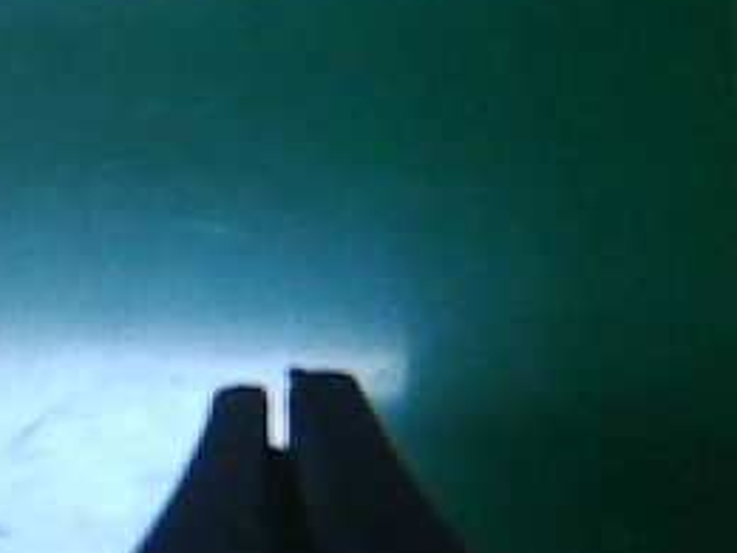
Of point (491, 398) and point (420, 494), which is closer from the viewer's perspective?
point (420, 494)

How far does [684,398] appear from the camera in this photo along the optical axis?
0.752 feet

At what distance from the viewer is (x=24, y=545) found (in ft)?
0.764

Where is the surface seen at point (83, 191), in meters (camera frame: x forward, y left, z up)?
(0.239, 0.049, 0.015)

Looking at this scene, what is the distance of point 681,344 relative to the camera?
230mm

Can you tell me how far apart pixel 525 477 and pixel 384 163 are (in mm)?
56

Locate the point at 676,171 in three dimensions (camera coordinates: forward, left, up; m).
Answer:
(0.234, -0.050, 0.017)

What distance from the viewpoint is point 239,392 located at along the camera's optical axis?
112 mm

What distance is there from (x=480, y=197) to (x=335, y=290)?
2.9cm

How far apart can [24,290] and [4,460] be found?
2.8 cm

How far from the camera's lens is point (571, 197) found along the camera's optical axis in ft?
0.768

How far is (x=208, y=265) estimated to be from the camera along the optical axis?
0.776 feet

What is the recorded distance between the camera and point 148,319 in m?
0.236

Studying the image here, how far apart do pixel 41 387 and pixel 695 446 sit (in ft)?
0.350

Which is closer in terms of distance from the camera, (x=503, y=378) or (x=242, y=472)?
(x=242, y=472)

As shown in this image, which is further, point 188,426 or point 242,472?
point 188,426

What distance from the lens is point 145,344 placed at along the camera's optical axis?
9.28 inches

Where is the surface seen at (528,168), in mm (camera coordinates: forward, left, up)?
(235, -27, 18)

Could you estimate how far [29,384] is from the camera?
236 mm

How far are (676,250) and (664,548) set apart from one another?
0.046 m

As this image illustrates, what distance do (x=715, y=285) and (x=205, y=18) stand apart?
3.80 inches
